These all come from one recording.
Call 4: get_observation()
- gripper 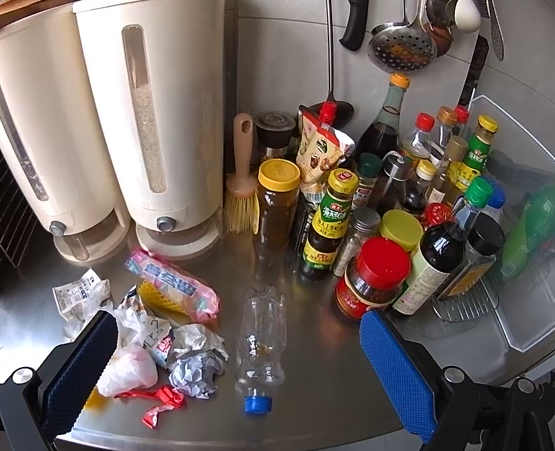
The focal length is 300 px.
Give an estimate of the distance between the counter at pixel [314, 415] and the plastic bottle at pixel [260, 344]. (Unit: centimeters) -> I get 12.2 cm.
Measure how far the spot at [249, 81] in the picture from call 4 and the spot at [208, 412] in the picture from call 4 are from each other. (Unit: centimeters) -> Approximately 47.9 cm.
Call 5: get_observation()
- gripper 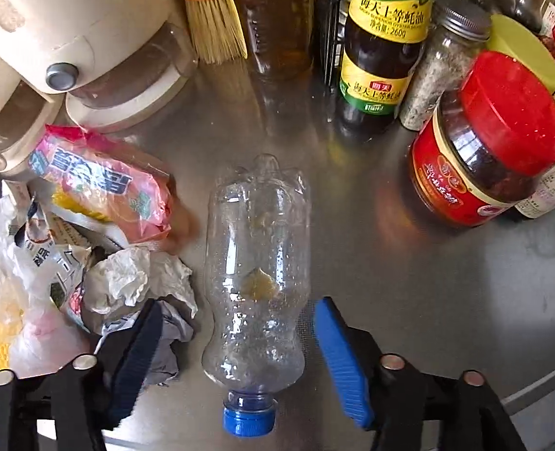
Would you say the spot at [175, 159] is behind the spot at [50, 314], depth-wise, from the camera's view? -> Yes.
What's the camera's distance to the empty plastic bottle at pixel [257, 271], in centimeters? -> Approximately 15.8 cm.
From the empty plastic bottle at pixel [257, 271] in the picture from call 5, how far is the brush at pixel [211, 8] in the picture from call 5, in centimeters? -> Straight line: 21.4 cm.
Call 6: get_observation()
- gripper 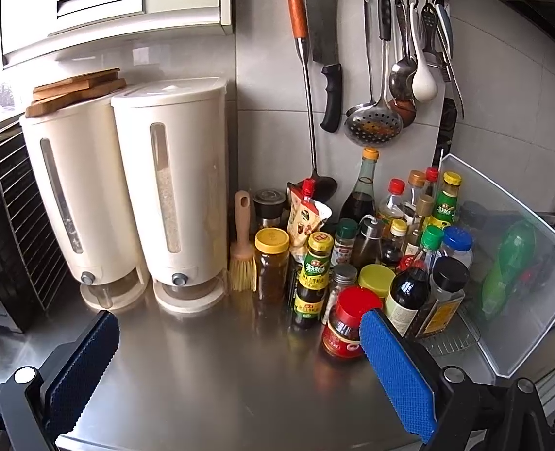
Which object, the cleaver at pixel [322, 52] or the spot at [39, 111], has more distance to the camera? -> The cleaver at pixel [322, 52], by depth.
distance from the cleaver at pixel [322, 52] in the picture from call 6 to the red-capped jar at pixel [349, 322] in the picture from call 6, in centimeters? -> roughly 44.7 cm
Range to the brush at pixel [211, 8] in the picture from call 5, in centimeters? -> It's roughly 19.8 cm from the lens.
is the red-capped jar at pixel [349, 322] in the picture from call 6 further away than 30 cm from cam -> Yes.
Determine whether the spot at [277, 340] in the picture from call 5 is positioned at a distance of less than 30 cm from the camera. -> Yes.
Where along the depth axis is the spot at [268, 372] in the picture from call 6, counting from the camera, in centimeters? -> I'd estimate 44.1 cm.
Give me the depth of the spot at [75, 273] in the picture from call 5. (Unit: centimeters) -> 16.7 cm, roughly.
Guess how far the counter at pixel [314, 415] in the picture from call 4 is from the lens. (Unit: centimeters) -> The counter at pixel [314, 415] in the picture from call 4 sits about 32.1 cm away.
